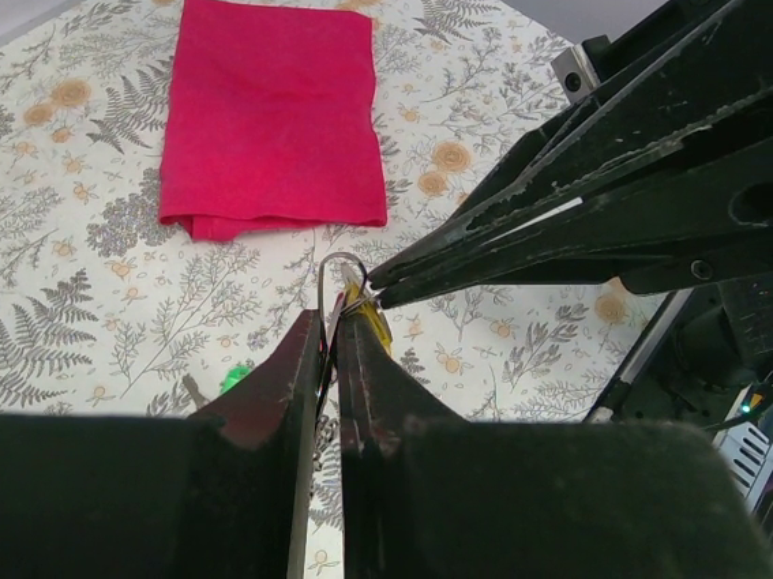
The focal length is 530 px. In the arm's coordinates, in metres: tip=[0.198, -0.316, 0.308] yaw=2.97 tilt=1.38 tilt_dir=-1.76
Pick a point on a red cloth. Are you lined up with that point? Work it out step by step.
Red cloth: at (271, 146)
Where the gripper would land if it went straight down: (301, 467)
Offset right in the image ≈ -0.039 m
Offset up in the image ≈ 0.289 m
Image right, in the arm's axes = (cos(yaw), sin(yaw)) = (cos(2.97), sin(2.97)) = (-0.985, 0.171)
Image up, in the arm's axes = (-sin(yaw), cos(yaw)) = (-0.171, -0.985)
Move = offset right * image right + offset up * image up = -0.039 * (-0.985, 0.171) + 0.289 * (-0.171, -0.985) = (-0.011, -0.291) m
New position = tip + move = (0.198, -0.316) + (-0.011, -0.291) = (0.187, -0.607) m
Distance to move = sqrt((-0.011)^2 + (-0.291)^2) = 0.291 m
Lined up (within 0.02 m)? 0.291 >= 0.02, so no
